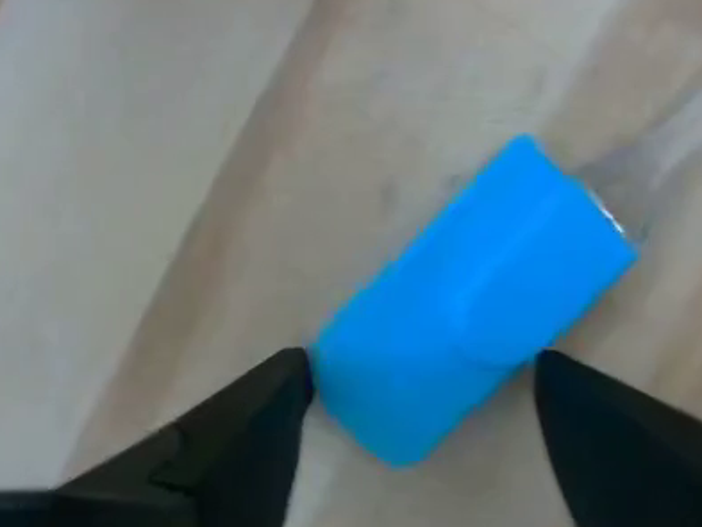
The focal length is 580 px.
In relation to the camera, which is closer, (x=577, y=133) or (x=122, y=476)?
(x=122, y=476)

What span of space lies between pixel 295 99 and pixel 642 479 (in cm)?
8.2

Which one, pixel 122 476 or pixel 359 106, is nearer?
pixel 122 476

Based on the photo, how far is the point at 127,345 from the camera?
0.382ft

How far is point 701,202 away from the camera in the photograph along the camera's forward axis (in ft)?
0.34

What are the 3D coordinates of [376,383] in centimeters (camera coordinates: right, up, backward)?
(0.5, -2.2, -10.4)

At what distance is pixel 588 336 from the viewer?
0.11m

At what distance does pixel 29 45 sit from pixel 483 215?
8.7cm

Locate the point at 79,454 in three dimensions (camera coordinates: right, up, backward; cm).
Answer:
(-5.7, -4.0, -12.2)

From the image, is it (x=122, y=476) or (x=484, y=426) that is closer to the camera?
(x=122, y=476)

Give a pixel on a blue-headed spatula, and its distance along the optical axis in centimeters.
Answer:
(479,295), 9.8 centimeters

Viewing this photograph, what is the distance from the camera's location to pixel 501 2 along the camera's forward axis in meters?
0.10

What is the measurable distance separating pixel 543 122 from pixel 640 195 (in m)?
0.02

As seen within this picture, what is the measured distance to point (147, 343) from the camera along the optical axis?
0.12m

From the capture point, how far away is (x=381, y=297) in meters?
0.10

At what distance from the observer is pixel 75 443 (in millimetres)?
122

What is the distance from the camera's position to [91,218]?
0.11 meters

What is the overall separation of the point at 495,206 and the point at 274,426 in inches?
2.01
